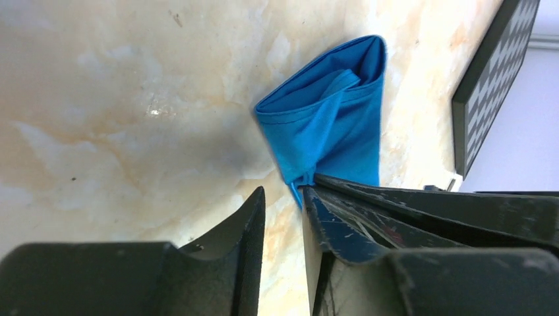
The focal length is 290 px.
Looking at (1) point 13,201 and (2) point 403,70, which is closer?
(1) point 13,201

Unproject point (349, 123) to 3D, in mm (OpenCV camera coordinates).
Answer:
(41, -22, 177)

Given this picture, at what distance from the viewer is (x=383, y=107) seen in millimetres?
249

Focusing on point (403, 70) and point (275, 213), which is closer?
point (275, 213)

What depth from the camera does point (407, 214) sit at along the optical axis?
146 mm

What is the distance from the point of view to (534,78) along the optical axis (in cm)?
74.5

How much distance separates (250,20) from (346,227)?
0.311 feet

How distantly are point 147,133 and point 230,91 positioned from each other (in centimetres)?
4.0

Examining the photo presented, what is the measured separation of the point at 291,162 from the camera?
157 mm

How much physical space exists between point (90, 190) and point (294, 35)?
0.114m

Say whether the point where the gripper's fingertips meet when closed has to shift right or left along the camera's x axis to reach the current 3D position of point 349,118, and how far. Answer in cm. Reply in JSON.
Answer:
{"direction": "right", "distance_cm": 4.0}

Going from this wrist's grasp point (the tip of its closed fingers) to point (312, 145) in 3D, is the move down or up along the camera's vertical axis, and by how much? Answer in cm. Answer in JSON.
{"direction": "up", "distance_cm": 2.6}

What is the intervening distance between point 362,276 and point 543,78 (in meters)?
0.984

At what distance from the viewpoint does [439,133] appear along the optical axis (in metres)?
0.418

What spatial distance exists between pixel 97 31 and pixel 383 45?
0.467ft

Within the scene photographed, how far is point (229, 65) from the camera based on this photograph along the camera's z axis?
123 millimetres

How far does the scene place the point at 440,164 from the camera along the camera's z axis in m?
0.493

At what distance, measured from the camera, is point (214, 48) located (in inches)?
4.55

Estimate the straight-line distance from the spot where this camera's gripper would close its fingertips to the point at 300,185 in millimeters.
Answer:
24

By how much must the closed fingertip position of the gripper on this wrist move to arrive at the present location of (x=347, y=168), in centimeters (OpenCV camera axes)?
(4.3, -1.2, 4.5)

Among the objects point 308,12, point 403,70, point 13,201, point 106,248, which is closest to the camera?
point 106,248

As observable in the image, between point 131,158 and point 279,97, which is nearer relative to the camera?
point 131,158

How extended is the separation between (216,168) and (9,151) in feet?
0.242

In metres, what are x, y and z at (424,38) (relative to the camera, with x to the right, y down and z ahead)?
(0.129, -0.111, 0.261)

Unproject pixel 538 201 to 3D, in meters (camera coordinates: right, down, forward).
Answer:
(0.109, 0.019, 0.121)

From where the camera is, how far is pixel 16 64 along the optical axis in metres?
0.076

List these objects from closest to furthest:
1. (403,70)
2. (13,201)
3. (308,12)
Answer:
(13,201) < (308,12) < (403,70)
